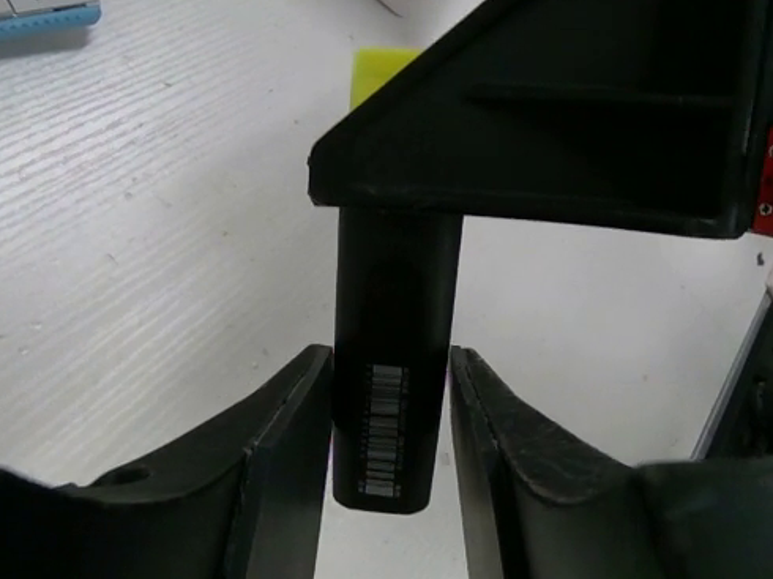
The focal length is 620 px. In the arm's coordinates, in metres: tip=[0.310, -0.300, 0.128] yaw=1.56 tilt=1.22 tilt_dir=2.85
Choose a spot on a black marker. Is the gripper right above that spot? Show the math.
Black marker: at (398, 259)
Spot straight below the gripper: (390, 358)
Gap right in the image ≈ -0.012 m
Gap up in the image ≈ 0.018 m
Image right, in the arm's axes = (cos(yaw), sin(yaw)) = (cos(1.56), sin(1.56)) = (0.011, 1.000)
Image up, in the arm's axes = (-sin(yaw), cos(yaw)) = (-1.000, 0.011)
Move = gap right · image right + gap up · image up = -0.012 · (0.011, 1.000) + 0.018 · (-1.000, 0.011) = (-0.018, -0.012) m
New position = tip + move = (0.310, -0.300) + (-0.018, -0.012) = (0.292, -0.312) m
Length of the move = √((-0.018)² + (-0.012)²) = 0.022 m
Lined up (within 0.02 m)? 0.022 ≥ 0.02, so no
